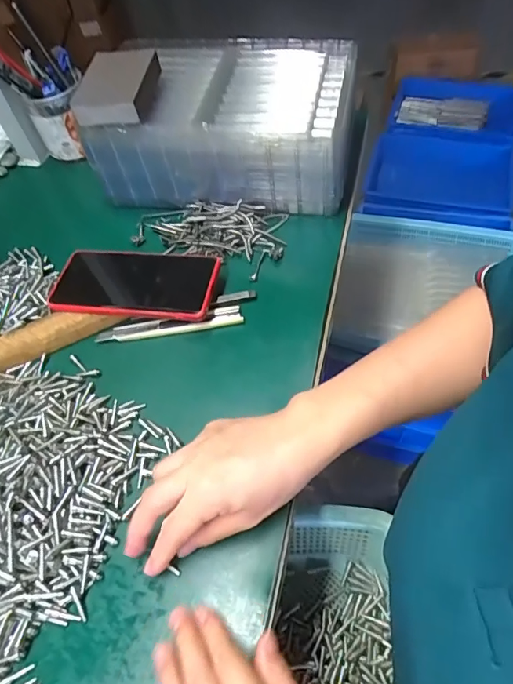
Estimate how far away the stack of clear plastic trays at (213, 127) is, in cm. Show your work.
Opposite edges: (71, 106), (351, 120)
Actual size ≈ 32.3 cm
Size in pixels = √((351 − 71)² + (120 − 106)²) = 280 px
Focal length ≈ 470 px
Depth = focal length × actual size ÷ size in pixels = 470 × 32.3 ÷ 280 = 54.2 cm
